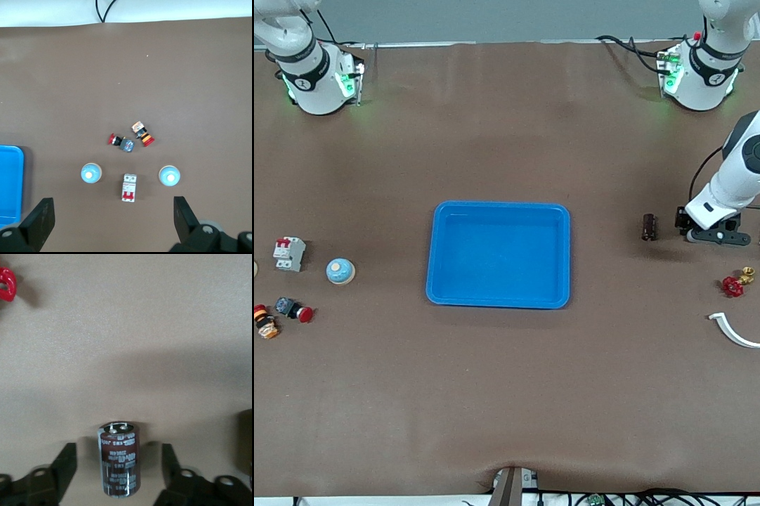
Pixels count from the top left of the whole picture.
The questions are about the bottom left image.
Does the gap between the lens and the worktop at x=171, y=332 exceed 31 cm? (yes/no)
No
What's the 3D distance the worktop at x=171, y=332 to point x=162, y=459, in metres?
I'd say 0.093 m.
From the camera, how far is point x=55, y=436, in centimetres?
The depth is 16.7 cm.
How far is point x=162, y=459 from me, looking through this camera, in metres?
Point x=162, y=459 sits about 0.148 m away.
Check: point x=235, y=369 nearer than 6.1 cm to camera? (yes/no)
No
